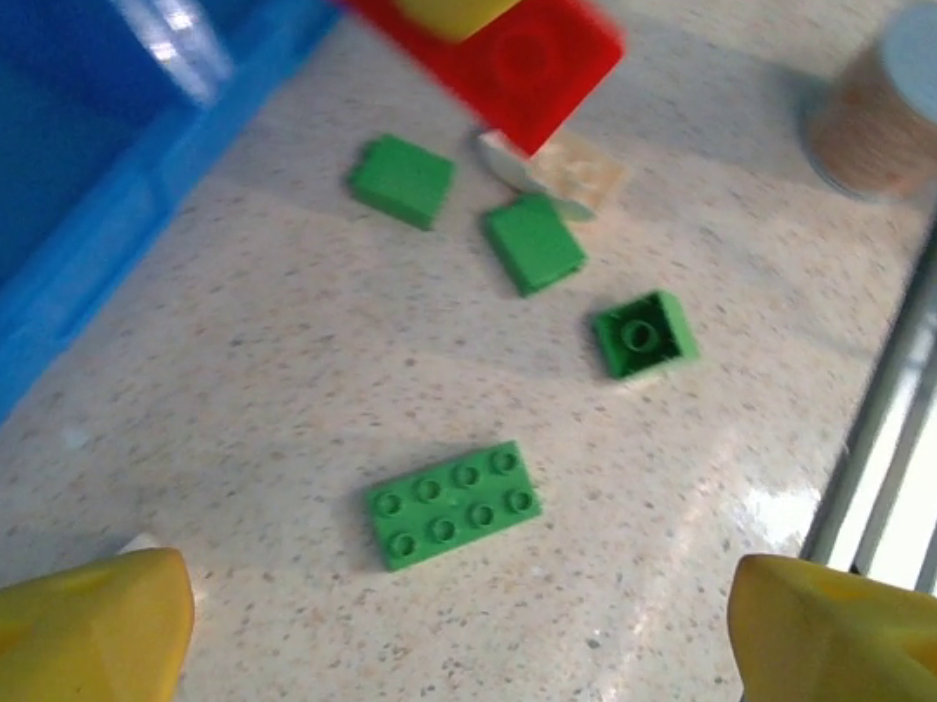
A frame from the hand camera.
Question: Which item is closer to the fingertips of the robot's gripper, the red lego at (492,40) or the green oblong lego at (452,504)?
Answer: the red lego

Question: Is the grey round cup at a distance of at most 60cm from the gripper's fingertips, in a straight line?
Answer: yes

